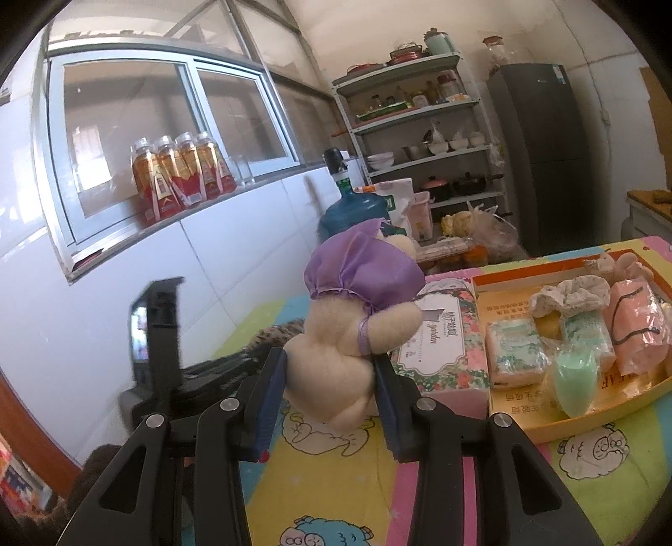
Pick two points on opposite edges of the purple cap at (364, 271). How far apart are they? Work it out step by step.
True size ≈ 4.9 cm
Edge pixels: (310, 297), (404, 252)
Size in the image = √((404 − 310)² + (297 − 252)²) = 104 px
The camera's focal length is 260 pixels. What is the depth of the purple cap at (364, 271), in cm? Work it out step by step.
Depth = focal length × true size / size in the image = 260 × 4.9 / 104 = 12.2 cm
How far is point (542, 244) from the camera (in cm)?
137.1
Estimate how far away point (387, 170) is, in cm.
172.1
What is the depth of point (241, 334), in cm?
49.6
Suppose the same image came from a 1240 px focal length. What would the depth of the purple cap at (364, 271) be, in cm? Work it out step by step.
Depth = focal length × true size / size in the image = 1240 × 4.9 / 104 = 58.4 cm
